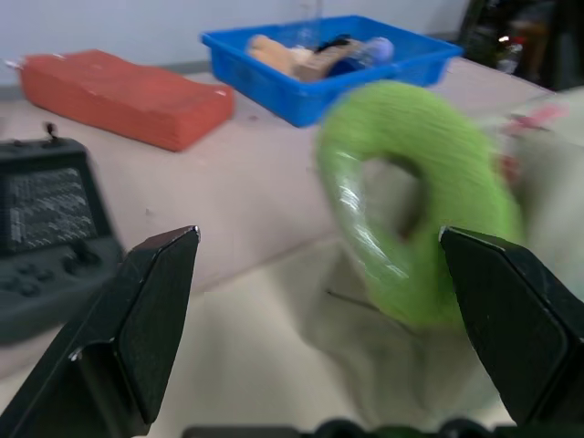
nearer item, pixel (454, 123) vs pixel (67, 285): pixel (454, 123)
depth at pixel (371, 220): 113 millimeters
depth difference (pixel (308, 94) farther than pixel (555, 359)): 355 millimeters
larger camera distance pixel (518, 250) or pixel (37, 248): pixel (37, 248)
